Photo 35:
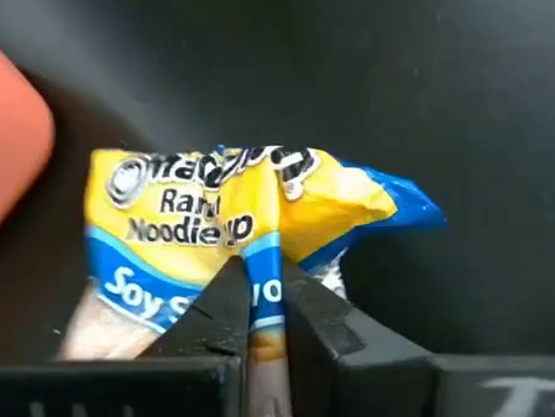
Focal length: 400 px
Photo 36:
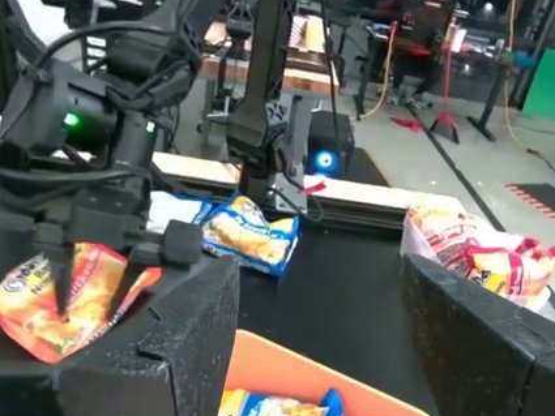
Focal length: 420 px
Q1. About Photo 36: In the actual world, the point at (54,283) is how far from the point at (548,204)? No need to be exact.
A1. 339 centimetres

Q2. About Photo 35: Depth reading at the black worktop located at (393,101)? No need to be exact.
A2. 16 centimetres

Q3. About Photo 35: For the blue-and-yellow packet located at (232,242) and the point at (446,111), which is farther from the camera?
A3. the point at (446,111)

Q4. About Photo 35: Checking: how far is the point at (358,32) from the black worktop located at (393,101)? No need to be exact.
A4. 4 centimetres

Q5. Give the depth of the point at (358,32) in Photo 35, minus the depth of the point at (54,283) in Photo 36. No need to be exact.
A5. -22 centimetres

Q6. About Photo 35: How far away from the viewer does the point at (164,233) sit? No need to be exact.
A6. 12 centimetres

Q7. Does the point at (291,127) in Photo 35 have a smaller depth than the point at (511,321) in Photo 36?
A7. nope

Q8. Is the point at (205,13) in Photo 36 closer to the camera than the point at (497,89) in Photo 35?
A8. nope

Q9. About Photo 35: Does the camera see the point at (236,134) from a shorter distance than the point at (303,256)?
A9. nope

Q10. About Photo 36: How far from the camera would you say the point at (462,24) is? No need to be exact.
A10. 422 centimetres

